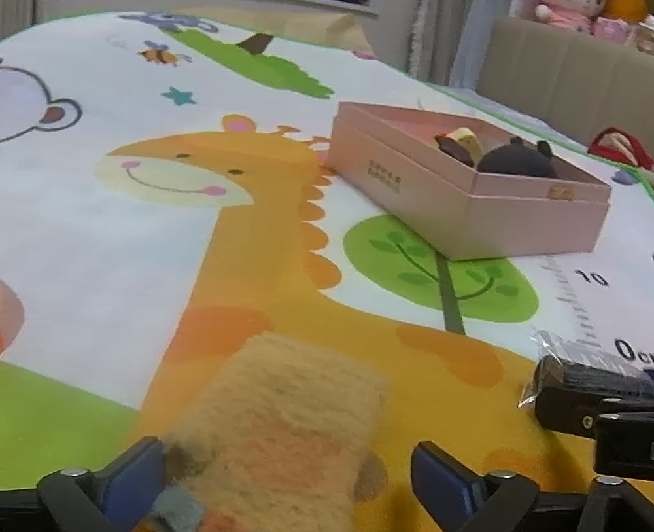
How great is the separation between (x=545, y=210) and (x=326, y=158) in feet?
0.757

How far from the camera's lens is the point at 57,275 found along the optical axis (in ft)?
0.774

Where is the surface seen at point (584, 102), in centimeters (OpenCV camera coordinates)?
(75.0, -49.4, 123.0)

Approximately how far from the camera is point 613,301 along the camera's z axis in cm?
33.2

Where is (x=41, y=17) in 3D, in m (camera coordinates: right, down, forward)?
(-1.091, -1.039, 1.523)

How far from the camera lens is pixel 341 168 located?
17.96 inches

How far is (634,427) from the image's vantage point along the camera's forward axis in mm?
137

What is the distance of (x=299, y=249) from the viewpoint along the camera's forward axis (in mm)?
302

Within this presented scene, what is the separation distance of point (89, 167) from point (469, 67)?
2207 millimetres

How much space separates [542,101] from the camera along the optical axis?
137.1cm

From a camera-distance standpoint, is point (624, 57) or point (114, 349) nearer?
point (114, 349)

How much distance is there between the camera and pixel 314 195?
0.388 m

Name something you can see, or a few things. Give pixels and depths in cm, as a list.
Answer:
- animal-print play mat [36,212]: 29.1 cm
- pink box [539,212]: 35.5 cm
- beige headboard [611,74]: 114.1 cm

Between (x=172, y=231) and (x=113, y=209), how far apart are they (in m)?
0.054

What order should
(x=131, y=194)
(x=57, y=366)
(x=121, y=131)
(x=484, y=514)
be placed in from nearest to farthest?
(x=484, y=514) → (x=57, y=366) → (x=131, y=194) → (x=121, y=131)

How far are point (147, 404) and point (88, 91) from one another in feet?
1.490

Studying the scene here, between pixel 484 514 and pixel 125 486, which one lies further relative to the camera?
pixel 125 486

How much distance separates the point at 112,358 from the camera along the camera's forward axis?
0.627 ft
